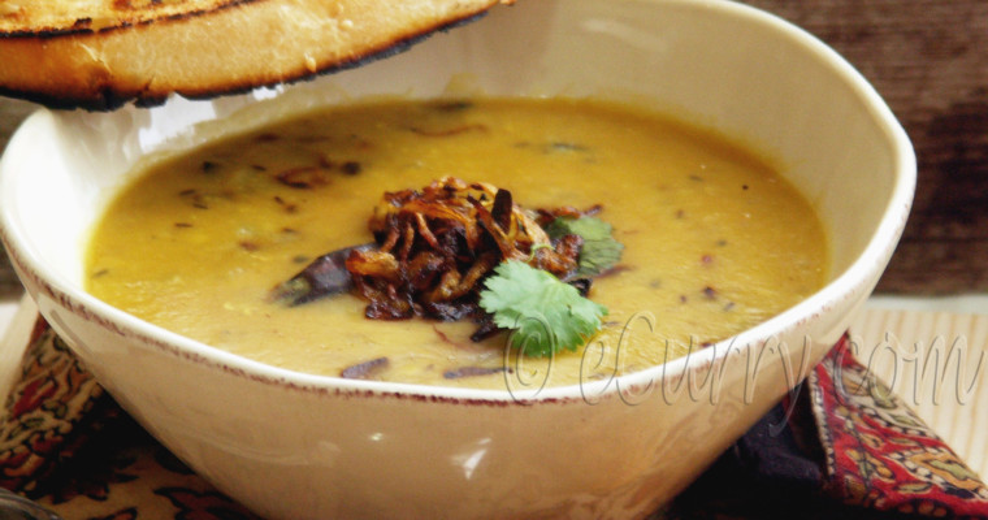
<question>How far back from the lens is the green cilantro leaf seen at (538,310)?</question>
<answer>The green cilantro leaf seen at (538,310) sits about 29.7 cm away.</answer>
